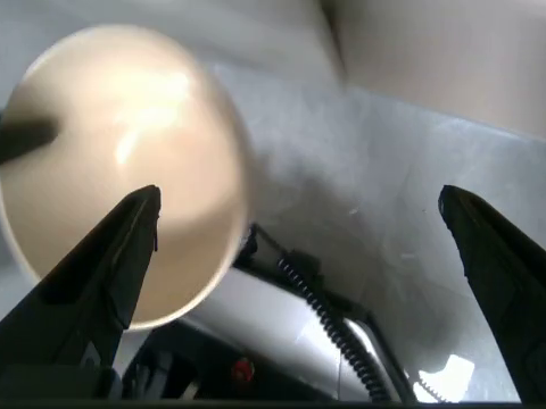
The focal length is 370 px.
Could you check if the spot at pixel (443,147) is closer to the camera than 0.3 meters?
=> No.
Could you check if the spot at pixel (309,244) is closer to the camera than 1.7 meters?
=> Yes.
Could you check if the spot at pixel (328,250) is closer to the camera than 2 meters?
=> Yes.
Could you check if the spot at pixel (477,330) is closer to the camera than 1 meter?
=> Yes.
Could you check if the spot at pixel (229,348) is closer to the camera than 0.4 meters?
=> No.
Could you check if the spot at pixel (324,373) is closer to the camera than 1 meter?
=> Yes.
